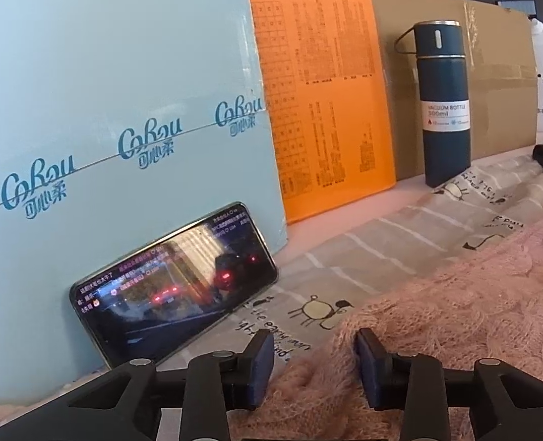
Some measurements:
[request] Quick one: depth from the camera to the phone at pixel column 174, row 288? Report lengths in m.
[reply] Around 0.263 metres.
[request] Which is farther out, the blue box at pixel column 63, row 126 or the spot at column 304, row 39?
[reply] The spot at column 304, row 39, I'd say.
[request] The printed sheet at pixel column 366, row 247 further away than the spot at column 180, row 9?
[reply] Yes
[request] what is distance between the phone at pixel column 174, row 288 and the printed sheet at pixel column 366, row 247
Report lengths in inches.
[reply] The distance is about 6.8 inches.
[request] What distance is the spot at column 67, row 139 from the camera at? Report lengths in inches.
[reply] Roughly 8.5 inches from the viewpoint.
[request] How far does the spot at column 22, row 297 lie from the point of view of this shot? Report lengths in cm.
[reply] 20.0 centimetres, roughly.
